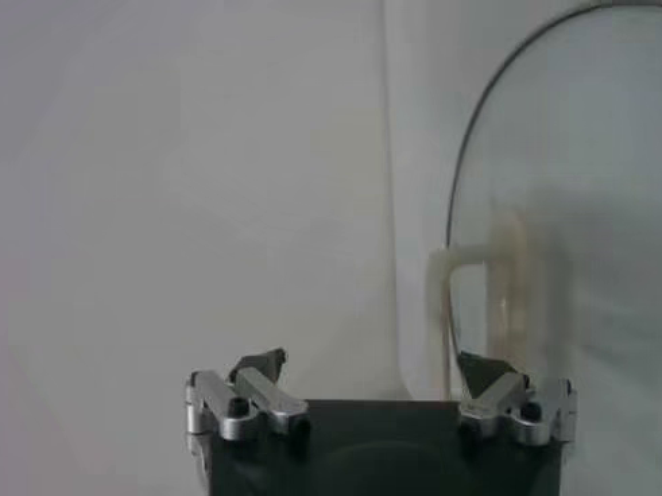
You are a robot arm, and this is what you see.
the cover at x=623, y=202 depth value = 16.2 centimetres
more distant: the surface at x=562, y=146 or the surface at x=243, y=221 = The surface at x=243, y=221
the surface at x=313, y=47 range from camera = 48.5 centimetres
estimated depth of the surface at x=549, y=310 = 21.7 centimetres
sensor-to-surface at x=612, y=84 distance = 16.2 centimetres
camera range to the surface at x=534, y=268 = 22.4 centimetres
